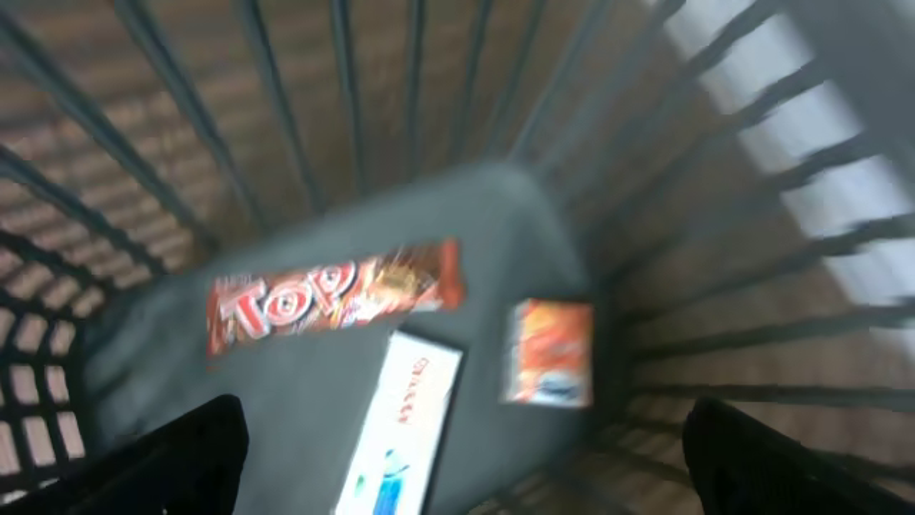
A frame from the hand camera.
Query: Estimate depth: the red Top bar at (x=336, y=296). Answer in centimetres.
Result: 33.9 centimetres.
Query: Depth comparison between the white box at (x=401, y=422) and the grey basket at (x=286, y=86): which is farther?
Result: The white box.
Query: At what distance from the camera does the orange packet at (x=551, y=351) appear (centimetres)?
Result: 33.2 centimetres.
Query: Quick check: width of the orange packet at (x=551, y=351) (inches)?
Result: 2.3 inches.
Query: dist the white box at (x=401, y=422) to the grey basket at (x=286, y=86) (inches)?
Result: 8.6 inches.
